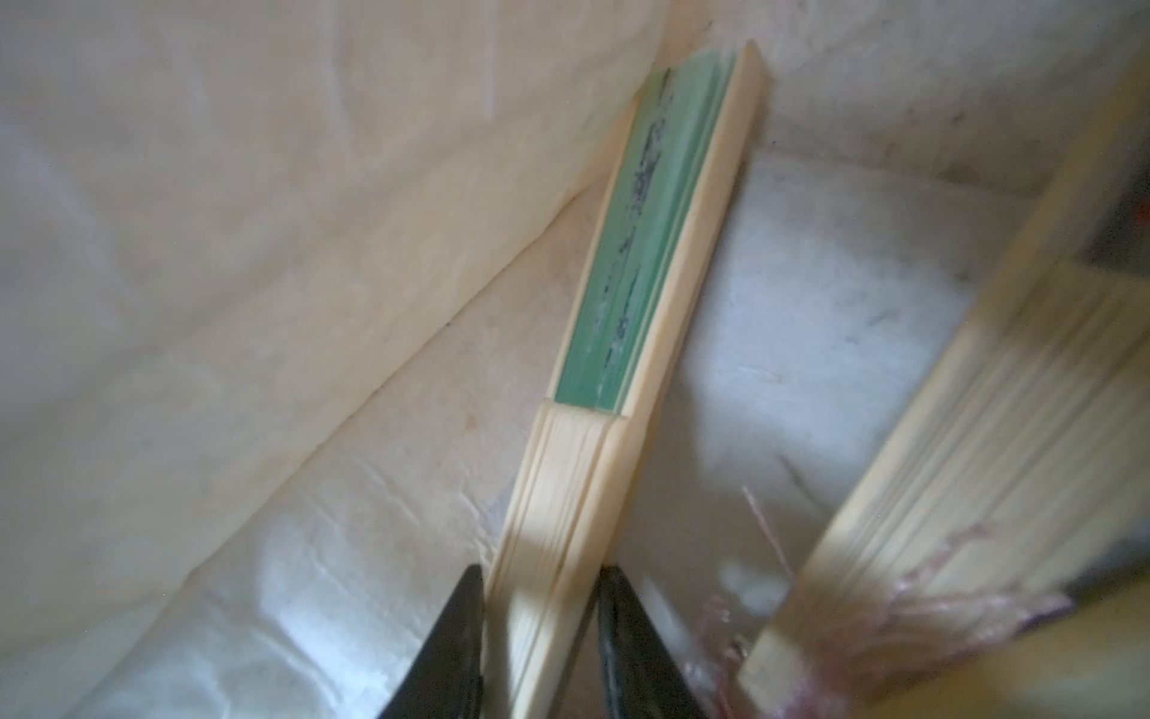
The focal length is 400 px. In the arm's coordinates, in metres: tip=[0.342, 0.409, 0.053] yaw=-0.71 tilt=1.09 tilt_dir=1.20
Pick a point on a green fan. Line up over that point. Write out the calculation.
Green fan: pixel (628, 260)
Going straight down, the gripper lands at: (556, 589)
Error right in the picture ~ 0.031 m
Error up in the picture ~ 0.066 m
Picture right, in the arm's axes = (cos(yaw), sin(yaw)) = (cos(-0.71), sin(-0.71)) = (0.758, -0.652)
Picture up, in the arm's axes = (-sin(yaw), cos(yaw)) = (0.652, 0.758)
Move = error right * picture right + error up * picture up = 0.031 * (0.758, -0.652) + 0.066 * (0.652, 0.758) = (0.067, 0.030) m
Target = tip + move = (0.342, 0.409) + (0.067, 0.030) = (0.409, 0.439) m
Length of the move = sqrt(0.067**2 + 0.030**2) = 0.073 m
Lined up before moving (within 0.02 m)? 0.073 >= 0.02, so no
